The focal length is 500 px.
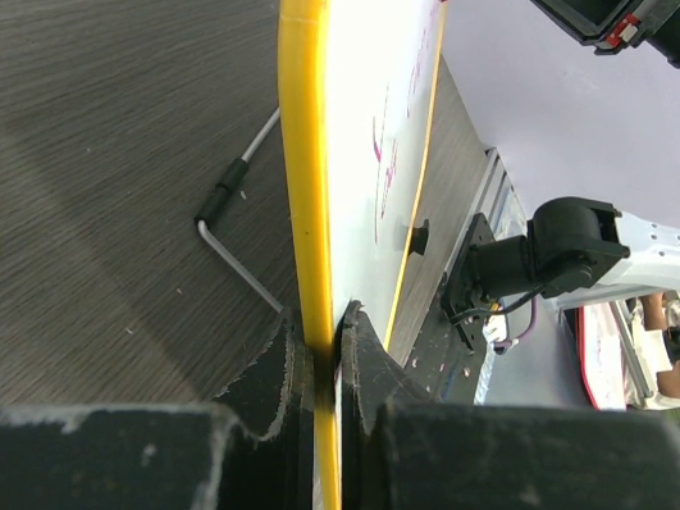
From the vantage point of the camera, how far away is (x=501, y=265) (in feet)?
1.75

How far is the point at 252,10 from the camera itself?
1.190 ft

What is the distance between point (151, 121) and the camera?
26.4 centimetres

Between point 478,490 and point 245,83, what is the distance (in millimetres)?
338

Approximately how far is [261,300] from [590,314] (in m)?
0.81

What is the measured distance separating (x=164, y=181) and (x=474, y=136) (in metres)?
0.57

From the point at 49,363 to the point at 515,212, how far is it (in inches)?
28.41

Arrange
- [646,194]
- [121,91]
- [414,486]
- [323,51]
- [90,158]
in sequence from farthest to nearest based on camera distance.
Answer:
[646,194], [121,91], [90,158], [323,51], [414,486]

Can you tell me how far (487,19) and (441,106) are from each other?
0.519 ft

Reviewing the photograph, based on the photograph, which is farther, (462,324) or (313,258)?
(462,324)

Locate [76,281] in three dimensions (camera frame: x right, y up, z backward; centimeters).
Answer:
(-11.1, -1.1, -21.0)

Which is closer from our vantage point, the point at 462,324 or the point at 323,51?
the point at 323,51

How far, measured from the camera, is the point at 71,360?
0.654 feet

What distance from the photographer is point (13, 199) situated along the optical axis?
0.20 metres

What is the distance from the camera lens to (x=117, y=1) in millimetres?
265

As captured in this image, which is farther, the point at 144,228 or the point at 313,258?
the point at 144,228

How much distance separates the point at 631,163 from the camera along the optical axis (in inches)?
28.74

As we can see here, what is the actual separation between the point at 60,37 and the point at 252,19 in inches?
6.29

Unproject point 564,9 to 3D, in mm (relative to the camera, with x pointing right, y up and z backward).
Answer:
(146, 159, -326)

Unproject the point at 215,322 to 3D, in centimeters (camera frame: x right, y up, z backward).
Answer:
(-6.5, -3.5, -26.4)

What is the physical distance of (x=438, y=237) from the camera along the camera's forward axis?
0.54m

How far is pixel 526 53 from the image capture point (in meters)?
0.70

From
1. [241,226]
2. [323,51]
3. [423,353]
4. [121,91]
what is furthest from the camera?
[423,353]
